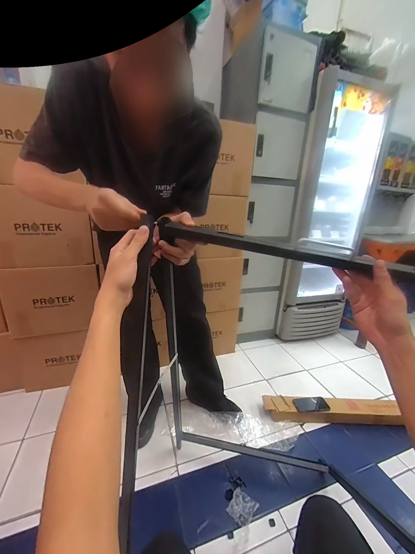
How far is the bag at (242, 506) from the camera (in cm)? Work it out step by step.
Endpoints: (231, 499), (252, 518)
Real span ≈ 9.5 cm
Span in the image = √((252 - 231)² + (518 - 499)²) = 28 px
Focal length ≈ 230 px
Depth = focal length × real span / span in the image = 230 × 9.5 / 28 = 78.0 cm
